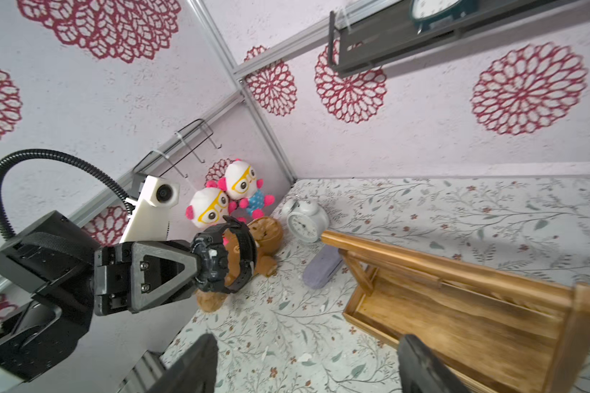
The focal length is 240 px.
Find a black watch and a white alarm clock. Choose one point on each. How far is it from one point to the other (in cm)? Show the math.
Black watch: at (206, 245), depth ≈ 24.6 cm
White alarm clock: at (307, 217), depth ≈ 61.8 cm
Gap across the image ≈ 10.4 cm
Depth gap = 61.8 − 24.6 = 37.2 cm
Distance = √(gap across the image² + depth gap²) = √(10.4² + 37.2²) = 38.6 cm
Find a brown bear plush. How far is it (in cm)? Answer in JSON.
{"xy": [266, 227], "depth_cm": 70.6}
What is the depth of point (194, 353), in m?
0.08
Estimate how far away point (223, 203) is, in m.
0.74
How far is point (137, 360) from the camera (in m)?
0.68
